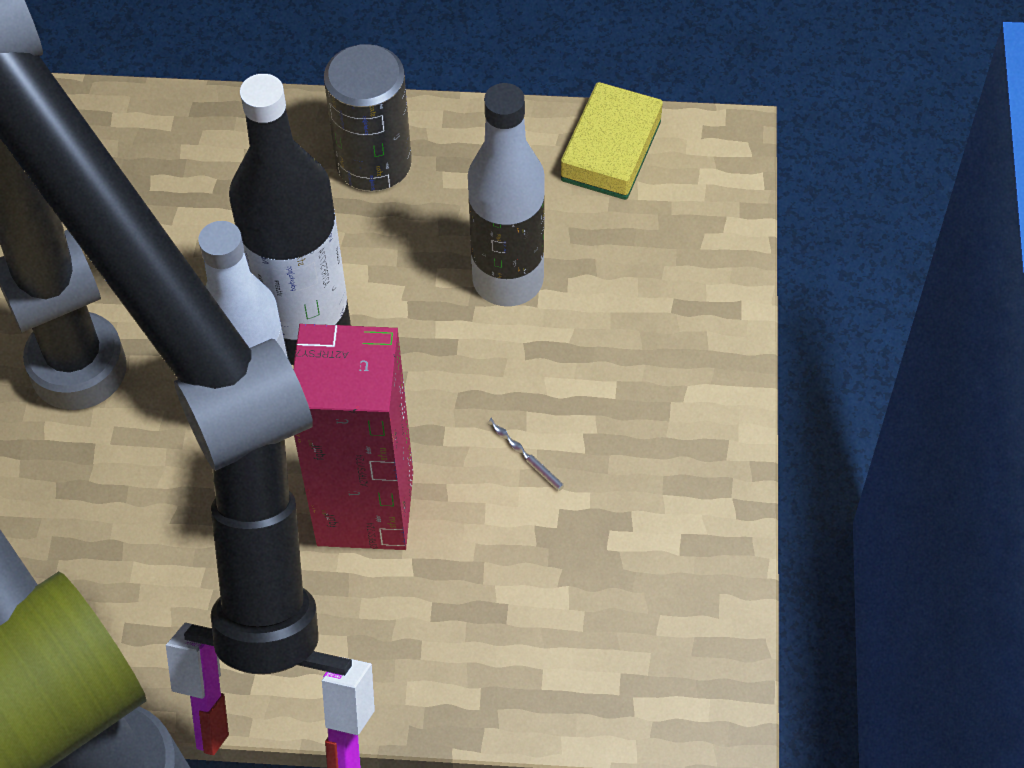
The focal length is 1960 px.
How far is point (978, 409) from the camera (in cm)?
166.1
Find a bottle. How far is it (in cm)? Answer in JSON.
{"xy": [506, 204], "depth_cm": 151.0}
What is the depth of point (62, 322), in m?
1.50
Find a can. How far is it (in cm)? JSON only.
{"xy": [368, 117], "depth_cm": 160.3}
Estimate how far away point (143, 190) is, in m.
1.70
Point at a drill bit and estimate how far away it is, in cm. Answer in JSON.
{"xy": [528, 457], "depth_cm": 154.6}
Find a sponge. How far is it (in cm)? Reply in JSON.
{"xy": [611, 140], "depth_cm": 168.2}
